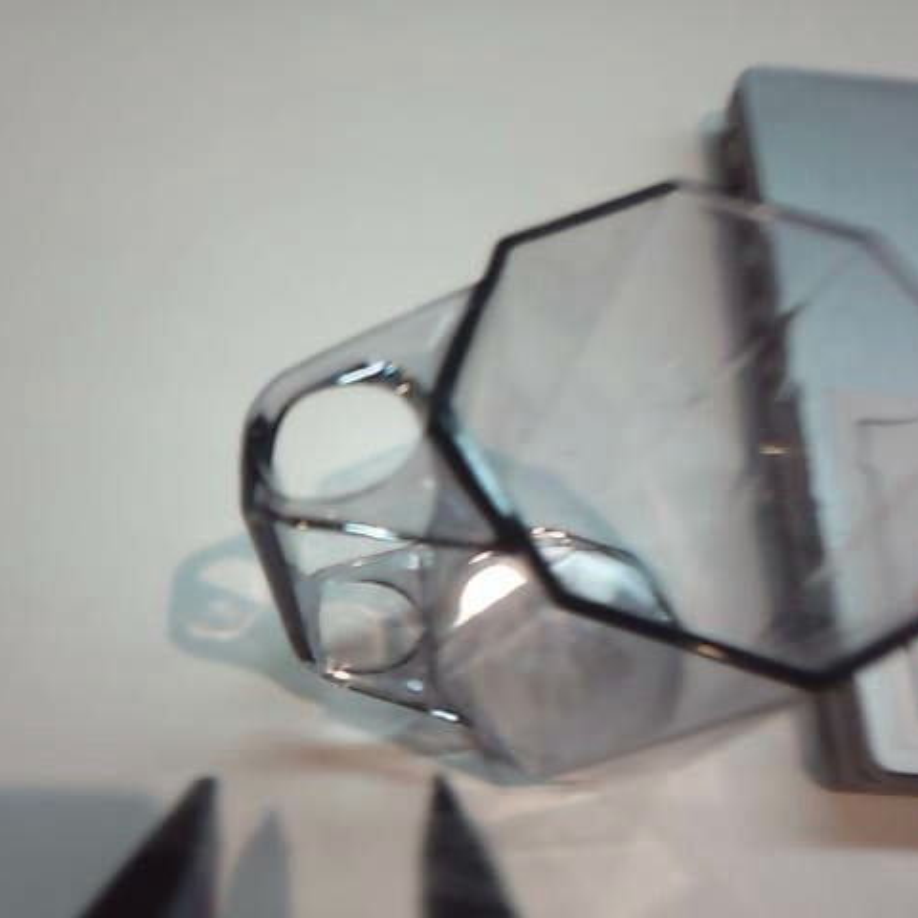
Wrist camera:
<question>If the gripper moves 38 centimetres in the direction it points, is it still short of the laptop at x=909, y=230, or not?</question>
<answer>no</answer>
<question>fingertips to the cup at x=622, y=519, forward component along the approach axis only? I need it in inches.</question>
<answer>4.9 inches</answer>
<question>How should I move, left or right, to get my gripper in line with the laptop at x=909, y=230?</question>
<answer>right</answer>
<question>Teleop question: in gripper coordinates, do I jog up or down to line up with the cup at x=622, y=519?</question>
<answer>down</answer>
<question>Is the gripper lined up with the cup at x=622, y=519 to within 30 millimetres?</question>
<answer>no</answer>
